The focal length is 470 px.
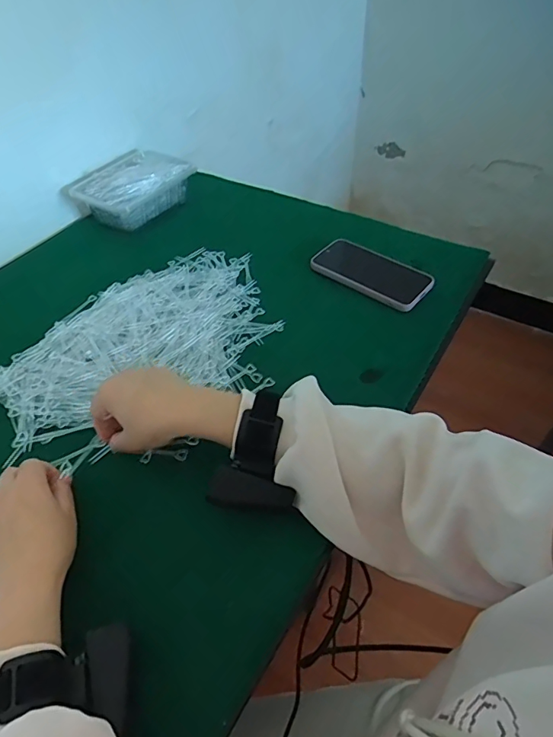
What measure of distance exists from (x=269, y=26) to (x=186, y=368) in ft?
3.405

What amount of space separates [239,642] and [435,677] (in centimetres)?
19.0

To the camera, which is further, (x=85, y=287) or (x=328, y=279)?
(x=85, y=287)

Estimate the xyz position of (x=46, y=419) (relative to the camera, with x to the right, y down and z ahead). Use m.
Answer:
(-0.244, 0.054, 0.497)

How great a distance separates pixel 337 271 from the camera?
63.4 centimetres

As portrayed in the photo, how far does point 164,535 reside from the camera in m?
0.488

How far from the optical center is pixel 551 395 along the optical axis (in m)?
1.396

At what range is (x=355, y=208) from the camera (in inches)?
68.21

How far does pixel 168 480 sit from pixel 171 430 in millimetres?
108

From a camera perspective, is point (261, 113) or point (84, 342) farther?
point (261, 113)

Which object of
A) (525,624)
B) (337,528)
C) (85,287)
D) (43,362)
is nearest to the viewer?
(525,624)

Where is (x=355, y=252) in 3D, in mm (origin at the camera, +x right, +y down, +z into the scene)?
(110, -162, 653)

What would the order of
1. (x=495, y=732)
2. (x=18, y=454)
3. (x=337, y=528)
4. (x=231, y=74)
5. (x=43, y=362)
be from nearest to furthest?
(x=495, y=732) < (x=337, y=528) < (x=18, y=454) < (x=43, y=362) < (x=231, y=74)

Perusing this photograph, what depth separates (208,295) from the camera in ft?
1.989

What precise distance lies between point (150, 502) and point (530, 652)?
0.351 metres

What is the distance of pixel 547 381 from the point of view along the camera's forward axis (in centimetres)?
139.0

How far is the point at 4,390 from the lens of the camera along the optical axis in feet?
1.701

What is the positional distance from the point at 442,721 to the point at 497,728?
0.041 metres

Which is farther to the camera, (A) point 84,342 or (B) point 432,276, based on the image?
(B) point 432,276

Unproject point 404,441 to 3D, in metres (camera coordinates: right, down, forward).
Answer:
(0.104, 0.060, 0.381)

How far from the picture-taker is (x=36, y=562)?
34.7 cm

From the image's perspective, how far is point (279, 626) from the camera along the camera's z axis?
0.488 meters

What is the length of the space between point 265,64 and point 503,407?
1.188 m
